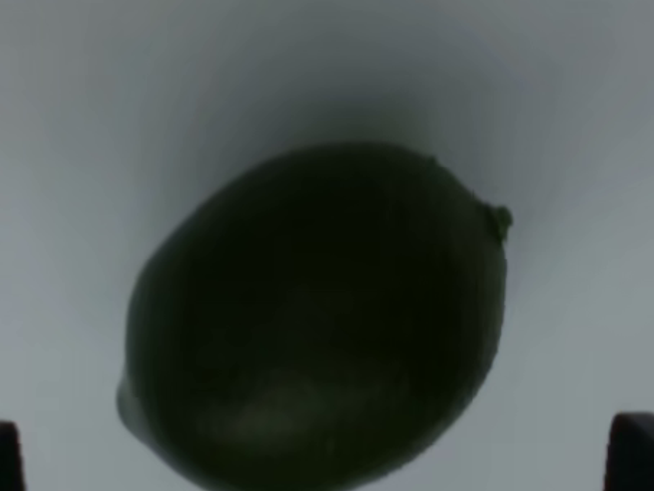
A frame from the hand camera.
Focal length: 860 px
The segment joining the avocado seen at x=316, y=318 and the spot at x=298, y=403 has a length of 1.4 cm.
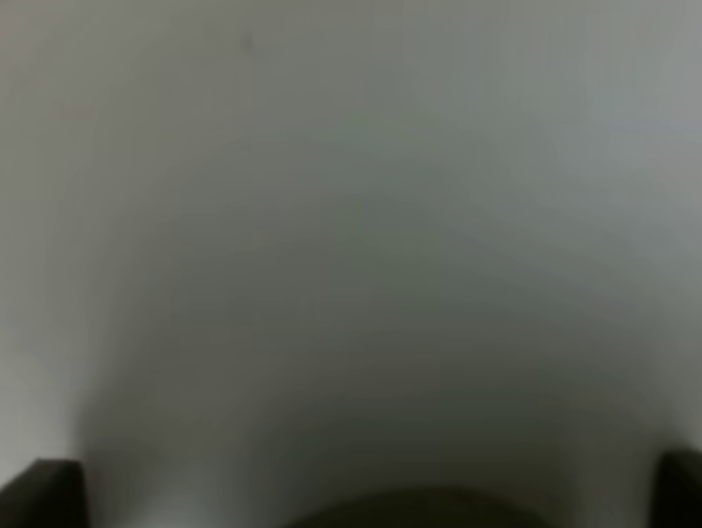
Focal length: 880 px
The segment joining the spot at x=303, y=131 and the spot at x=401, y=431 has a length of 4.3 cm.
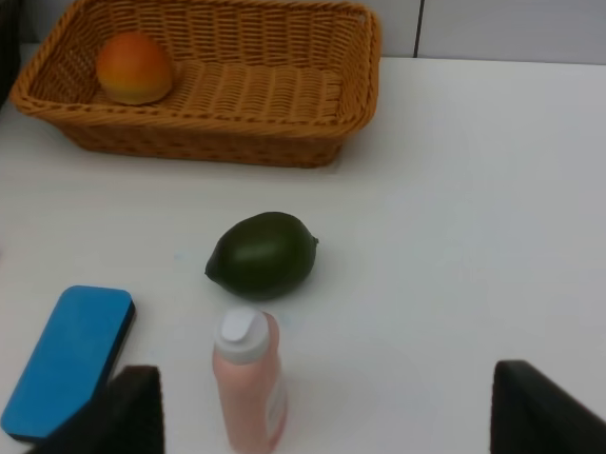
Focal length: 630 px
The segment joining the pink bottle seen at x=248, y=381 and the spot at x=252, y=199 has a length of 22.5 cm.
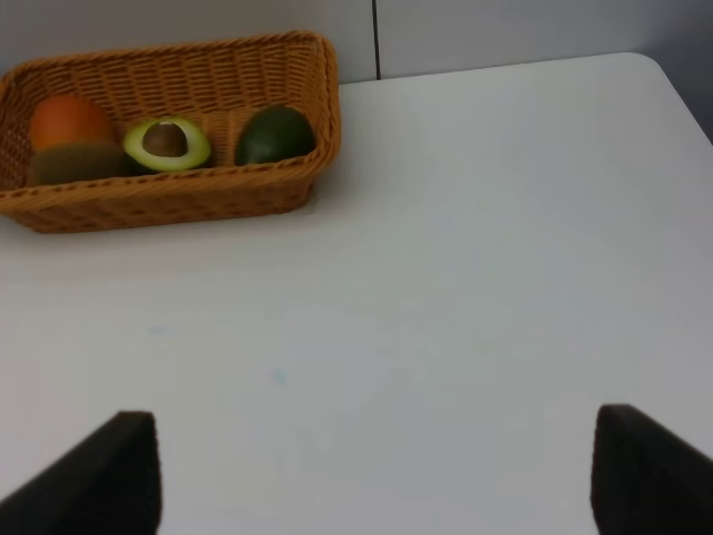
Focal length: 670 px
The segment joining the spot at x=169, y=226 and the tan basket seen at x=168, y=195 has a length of 6.0 cm.
